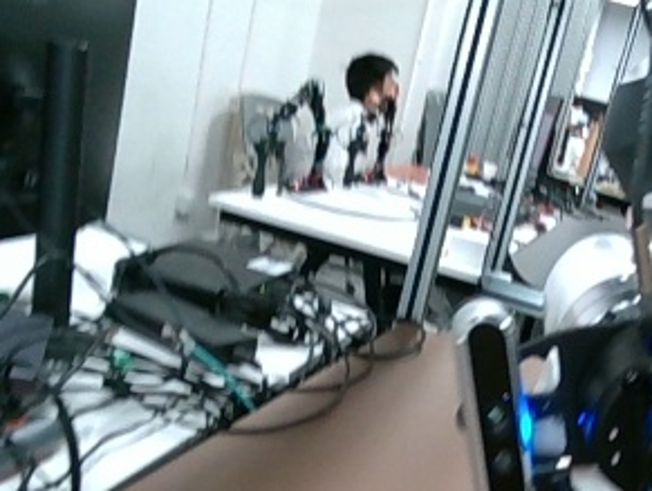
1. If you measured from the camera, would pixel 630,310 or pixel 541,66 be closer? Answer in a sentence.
Pixel 630,310 is nearer the lens.
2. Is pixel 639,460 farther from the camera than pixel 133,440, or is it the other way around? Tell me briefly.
Farther: pixel 133,440
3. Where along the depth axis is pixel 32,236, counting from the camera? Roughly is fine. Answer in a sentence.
The camera is 112 cm from pixel 32,236.
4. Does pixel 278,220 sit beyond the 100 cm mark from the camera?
yes
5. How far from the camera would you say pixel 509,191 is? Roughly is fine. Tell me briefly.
199 cm.
